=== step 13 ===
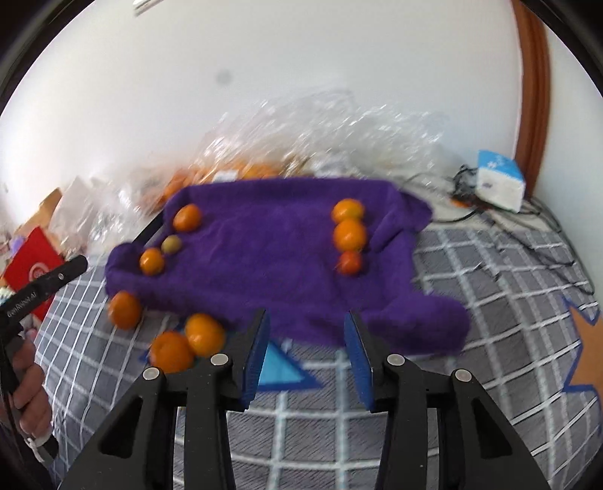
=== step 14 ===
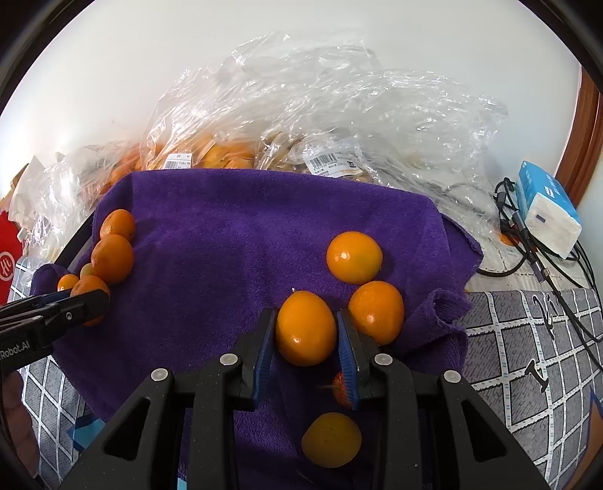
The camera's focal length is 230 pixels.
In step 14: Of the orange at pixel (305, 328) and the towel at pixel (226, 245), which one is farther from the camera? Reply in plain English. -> Between the towel at pixel (226, 245) and the orange at pixel (305, 328), the greater distance from the camera belongs to the towel.
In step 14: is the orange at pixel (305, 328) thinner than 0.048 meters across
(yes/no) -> yes
